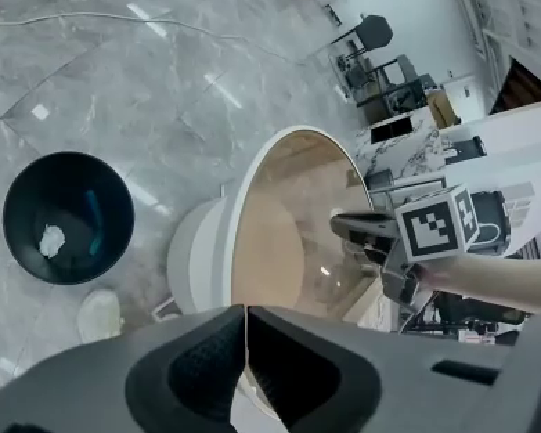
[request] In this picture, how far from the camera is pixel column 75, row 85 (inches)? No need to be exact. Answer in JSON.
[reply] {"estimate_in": 15}
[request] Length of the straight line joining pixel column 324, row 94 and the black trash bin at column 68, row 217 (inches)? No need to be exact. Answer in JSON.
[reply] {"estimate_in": 77}
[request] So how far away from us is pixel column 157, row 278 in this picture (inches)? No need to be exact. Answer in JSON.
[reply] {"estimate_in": 21}
